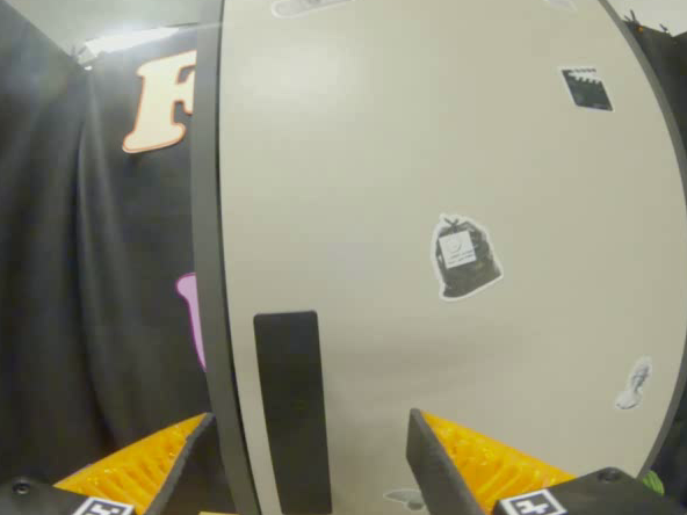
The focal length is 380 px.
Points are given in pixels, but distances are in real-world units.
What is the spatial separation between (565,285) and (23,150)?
3.102ft

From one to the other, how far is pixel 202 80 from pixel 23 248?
27.19 inches

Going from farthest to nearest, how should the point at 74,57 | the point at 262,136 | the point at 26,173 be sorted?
the point at 74,57 > the point at 26,173 > the point at 262,136

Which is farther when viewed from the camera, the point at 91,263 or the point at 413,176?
the point at 91,263

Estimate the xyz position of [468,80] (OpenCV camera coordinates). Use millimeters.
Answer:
(83, -132, 213)

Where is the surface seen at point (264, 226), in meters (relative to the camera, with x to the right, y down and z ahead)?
(-0.044, -0.020, 0.206)

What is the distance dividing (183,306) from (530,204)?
2.216ft

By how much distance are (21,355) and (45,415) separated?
160mm

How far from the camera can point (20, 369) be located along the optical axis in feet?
1.699

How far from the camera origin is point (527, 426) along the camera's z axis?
8.40 inches

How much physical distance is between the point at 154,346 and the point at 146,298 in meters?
0.116

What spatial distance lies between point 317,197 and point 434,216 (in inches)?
2.64

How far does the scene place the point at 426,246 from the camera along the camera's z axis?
210mm

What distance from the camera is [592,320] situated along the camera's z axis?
217 millimetres

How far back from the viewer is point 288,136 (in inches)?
8.17

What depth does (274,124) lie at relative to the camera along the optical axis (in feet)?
0.680

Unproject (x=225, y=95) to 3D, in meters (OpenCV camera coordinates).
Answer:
(-0.070, -0.115, 0.206)

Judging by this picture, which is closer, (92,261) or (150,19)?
(92,261)

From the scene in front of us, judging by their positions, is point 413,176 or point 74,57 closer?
point 413,176

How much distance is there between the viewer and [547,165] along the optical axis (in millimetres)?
216

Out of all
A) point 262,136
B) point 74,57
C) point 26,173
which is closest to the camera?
point 262,136

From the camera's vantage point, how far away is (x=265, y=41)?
0.208 m

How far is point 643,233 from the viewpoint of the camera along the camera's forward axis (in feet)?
0.727
